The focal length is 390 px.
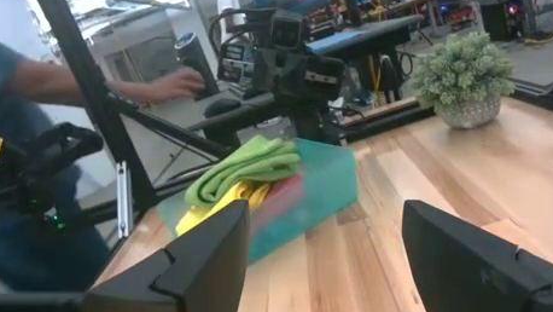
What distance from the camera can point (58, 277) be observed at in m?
0.87

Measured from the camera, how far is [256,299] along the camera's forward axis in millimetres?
418

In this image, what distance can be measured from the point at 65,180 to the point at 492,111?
2.740ft

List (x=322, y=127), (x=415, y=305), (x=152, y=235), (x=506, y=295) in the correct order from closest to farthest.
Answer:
1. (x=506, y=295)
2. (x=415, y=305)
3. (x=152, y=235)
4. (x=322, y=127)

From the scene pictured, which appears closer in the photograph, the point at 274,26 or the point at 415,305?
the point at 415,305

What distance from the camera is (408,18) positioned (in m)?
1.22

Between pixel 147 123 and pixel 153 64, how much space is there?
3.49 meters

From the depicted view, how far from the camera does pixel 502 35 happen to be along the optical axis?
14.149ft

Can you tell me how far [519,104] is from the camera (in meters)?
0.65

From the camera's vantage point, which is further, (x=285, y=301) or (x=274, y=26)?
(x=274, y=26)

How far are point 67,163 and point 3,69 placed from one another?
0.21 m

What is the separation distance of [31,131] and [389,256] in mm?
773

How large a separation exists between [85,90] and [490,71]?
26.90 inches

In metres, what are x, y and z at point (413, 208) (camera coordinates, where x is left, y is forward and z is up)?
(-0.035, 0.099, -0.013)

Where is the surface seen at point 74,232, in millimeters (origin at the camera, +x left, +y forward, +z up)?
(424, 837, -160)

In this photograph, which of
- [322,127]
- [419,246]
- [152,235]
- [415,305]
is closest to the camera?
[419,246]

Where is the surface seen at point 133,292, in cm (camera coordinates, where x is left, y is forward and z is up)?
(2.1, 6.0, -2.0)

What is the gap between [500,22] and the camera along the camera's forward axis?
167.64 inches

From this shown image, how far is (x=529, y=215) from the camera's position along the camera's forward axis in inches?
15.18

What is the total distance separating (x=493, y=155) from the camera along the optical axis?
1.712 feet

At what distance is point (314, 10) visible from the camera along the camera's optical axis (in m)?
1.16

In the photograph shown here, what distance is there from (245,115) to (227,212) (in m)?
1.00

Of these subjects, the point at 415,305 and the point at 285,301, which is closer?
the point at 415,305
